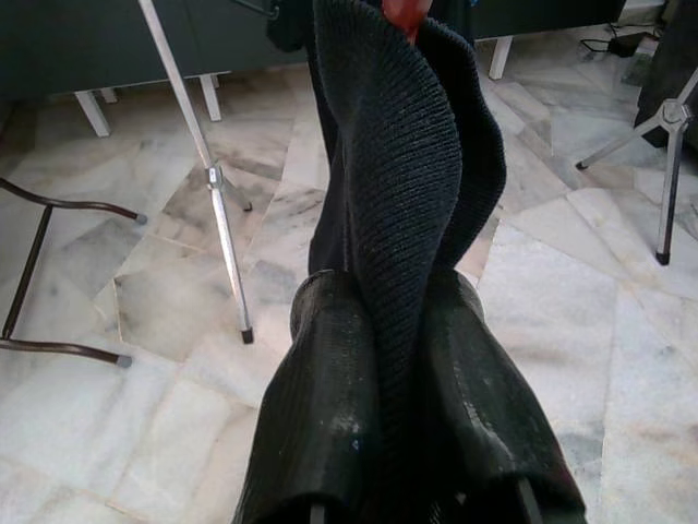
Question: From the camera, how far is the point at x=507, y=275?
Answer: about 1100 millimetres

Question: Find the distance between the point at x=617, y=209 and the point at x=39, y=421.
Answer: about 1494 millimetres

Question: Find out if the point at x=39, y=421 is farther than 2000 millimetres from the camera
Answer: no

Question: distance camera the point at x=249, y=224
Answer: about 1201 millimetres

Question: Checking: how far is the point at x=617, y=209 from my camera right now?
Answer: about 1258 millimetres

